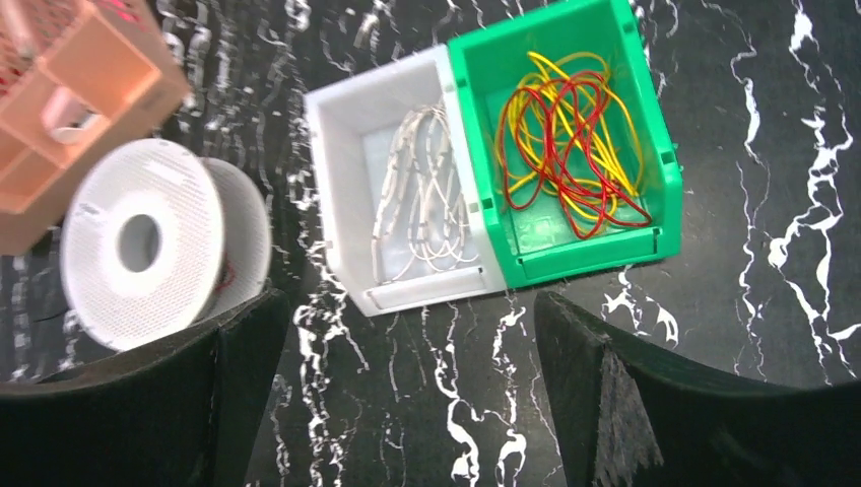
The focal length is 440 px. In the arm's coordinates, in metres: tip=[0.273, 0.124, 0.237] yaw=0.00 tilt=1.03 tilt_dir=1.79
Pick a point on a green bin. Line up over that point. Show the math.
Green bin: at (599, 259)
Spot straight below the gripper: (511, 301)
Error right in the picture ≈ 0.069 m
Error up in the picture ≈ 0.028 m
Picture right, in the arm's axes = (cos(yaw), sin(yaw)) = (cos(0.00), sin(0.00)) = (1.000, 0.000)
Picture up, in the arm's axes = (-sin(yaw), cos(yaw)) = (0.000, 1.000)
Move = error right × picture right + error up × picture up = 0.069 × (1.000, 0.000) + 0.028 × (0.000, 1.000) = (0.069, 0.028) m
Target = tip + move = (0.273, 0.124) + (0.069, 0.028) = (0.342, 0.152) m
Distance to move = √(0.069² + 0.028²) = 0.074 m
Lined up already (within 0.02 m)? 0.074 ≥ 0.02, so no
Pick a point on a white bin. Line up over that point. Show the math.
White bin: at (340, 172)
Spot straight below the gripper: (511, 301)
Error right in the picture ≈ -0.125 m
Error up in the picture ≈ 0.103 m
Picture right, in the arm's axes = (cos(yaw), sin(yaw)) = (cos(0.00), sin(0.00)) = (1.000, 0.000)
Picture up, in the arm's axes = (-sin(yaw), cos(yaw)) = (0.000, 1.000)
Move = error right × picture right + error up × picture up = -0.125 × (1.000, 0.000) + 0.103 × (0.000, 1.000) = (-0.125, 0.103) m
Target = tip + move = (0.273, 0.124) + (-0.125, 0.103) = (0.148, 0.227) m
Distance to move = √((-0.125)² + 0.103²) = 0.162 m
Lined up already (within 0.02 m)? 0.162 ≥ 0.02, so no
